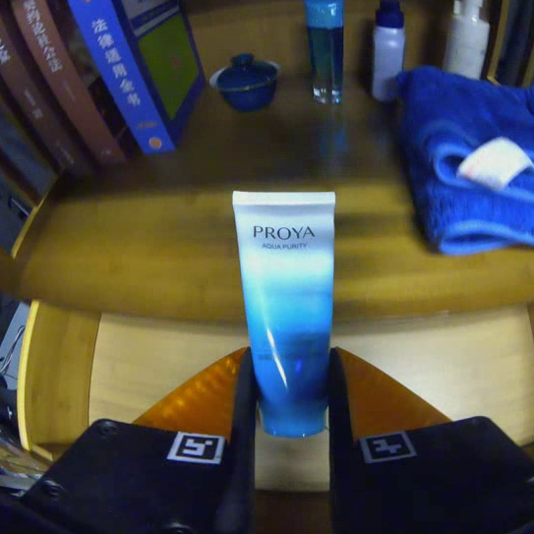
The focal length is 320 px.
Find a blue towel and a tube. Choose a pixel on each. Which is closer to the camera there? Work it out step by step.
Blue towel: at (499, 155), depth ≈ 16.9 cm
Tube: at (285, 292), depth ≈ 11.2 cm
Depths: 11.2 < 16.9
Closer: tube
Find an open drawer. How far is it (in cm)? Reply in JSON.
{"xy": [445, 362], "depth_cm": 26.4}
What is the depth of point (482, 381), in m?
0.245
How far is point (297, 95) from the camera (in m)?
0.360
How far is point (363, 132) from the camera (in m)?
0.306
